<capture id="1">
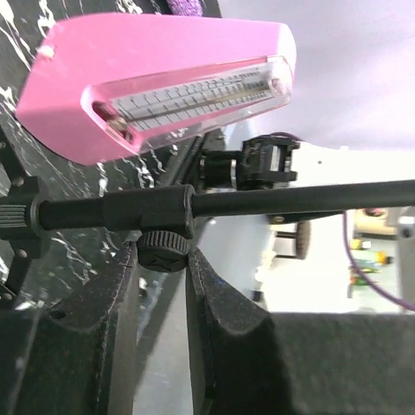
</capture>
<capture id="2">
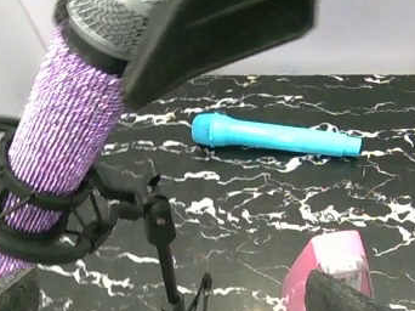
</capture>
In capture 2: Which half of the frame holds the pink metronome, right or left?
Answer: Right
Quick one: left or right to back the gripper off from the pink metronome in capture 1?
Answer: Right
